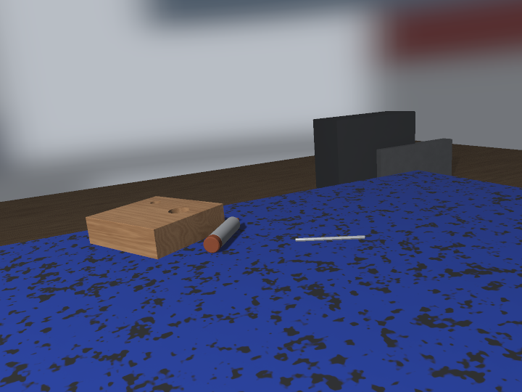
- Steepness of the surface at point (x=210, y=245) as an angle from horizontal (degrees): 90°
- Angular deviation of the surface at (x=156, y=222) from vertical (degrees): 90°
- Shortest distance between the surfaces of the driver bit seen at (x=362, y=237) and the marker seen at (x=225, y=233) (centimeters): 7.3 cm
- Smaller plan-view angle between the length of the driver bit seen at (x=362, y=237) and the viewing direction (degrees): 83°
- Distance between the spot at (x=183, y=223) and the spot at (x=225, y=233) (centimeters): 4.8 cm
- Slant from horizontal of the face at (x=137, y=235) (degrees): 90°
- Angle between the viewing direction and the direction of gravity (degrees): 77°
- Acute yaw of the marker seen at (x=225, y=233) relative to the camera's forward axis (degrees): 15°
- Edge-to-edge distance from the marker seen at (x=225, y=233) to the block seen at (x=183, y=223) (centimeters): 0.6 cm
